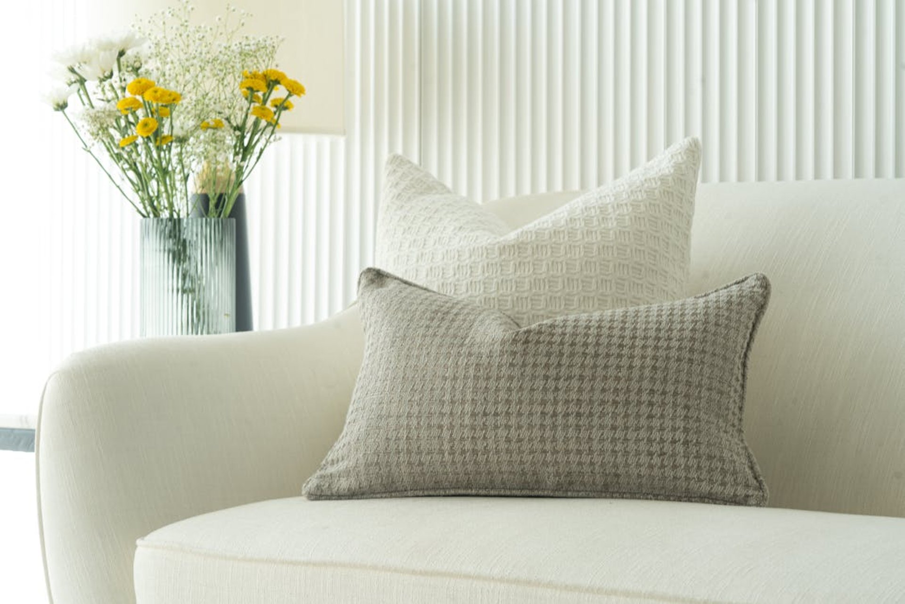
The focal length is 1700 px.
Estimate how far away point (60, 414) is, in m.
1.935
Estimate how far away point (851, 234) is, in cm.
218.1
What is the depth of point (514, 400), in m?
1.905
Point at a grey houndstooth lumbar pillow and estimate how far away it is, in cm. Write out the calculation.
Pixel: (547, 399)
Opposite edges: (351, 406), (742, 396)
Size in the image = sqrt((742 - 351)^2 + (406 - 396)^2) = 391 px
Real size ≈ 44.2 cm
Distance from the camera = focal length * real size / size in the image = 1700 * 44.2 / 391 = 192.2 cm
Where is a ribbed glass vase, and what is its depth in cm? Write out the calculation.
Pixel: (187, 276)
Opposite edges: (185, 334), (190, 218)
Size in the image = sqrt((190 - 185)^2 + (334 - 218)^2) = 116 px
Real size ≈ 17.6 cm
Distance from the camera = focal length * real size / size in the image = 1700 * 17.6 / 116 = 257.9 cm
